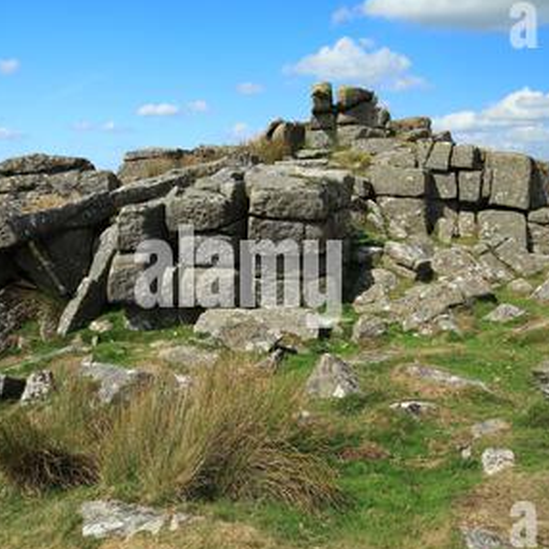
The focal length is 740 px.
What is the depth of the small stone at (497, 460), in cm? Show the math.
Opposite edges: (481, 461), (514, 461)
Actual size ~ 36.4 cm
Size in the image = 514 - 481 = 33 px
Depth = focal length * actual size / size in the image = 740 * 36.4 / 33 = 816.2 cm
